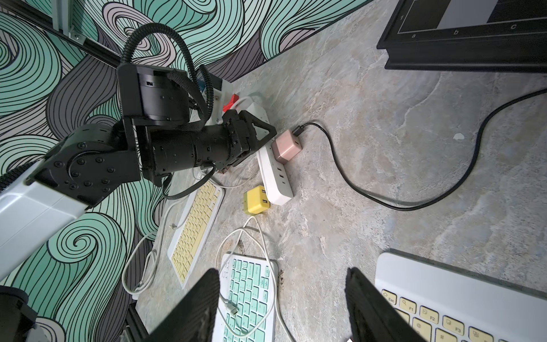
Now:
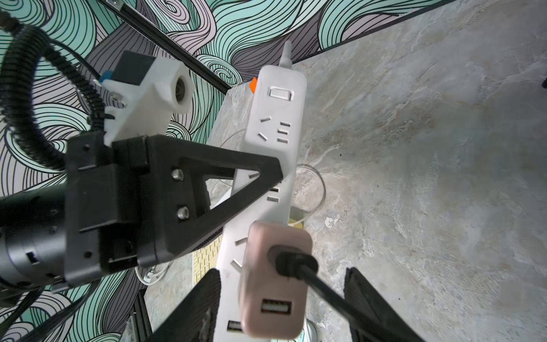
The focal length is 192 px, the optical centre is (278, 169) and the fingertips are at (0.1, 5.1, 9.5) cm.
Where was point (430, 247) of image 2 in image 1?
[338, 181]
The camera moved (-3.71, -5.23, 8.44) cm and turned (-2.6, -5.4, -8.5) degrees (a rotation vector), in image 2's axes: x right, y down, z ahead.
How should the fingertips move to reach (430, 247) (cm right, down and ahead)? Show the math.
Same point in image 1: (338, 181)
Lens distortion: small
Corrected for the turn = (338, 181) rotated by (2.6, 5.4, 8.5) degrees = (356, 183)
Shift in x = 356 − 430 = -74 px
Pixels from centre = 356 − 278 = 78 px
Depth = (focal length × move right − pixels from centre × move ahead) ÷ shift = (192 × (-3.71) − 78 × 8.44) ÷ (-74) = (-712.32 − 658.32) ÷ (-74) = -1370.64 ÷ (-74) = 18.5 cm
Right of the camera ≈ 14.7 cm
Down from the camera ≈ 7.1 cm
From the fingertips = (right, down, depth) − fingertips = (14.7, 7.1, 18.5) − (0.1, 5.1, 9.5) = (14.6, 2.0, 9.0) cm
Would the fingertips close on that exact spot? no
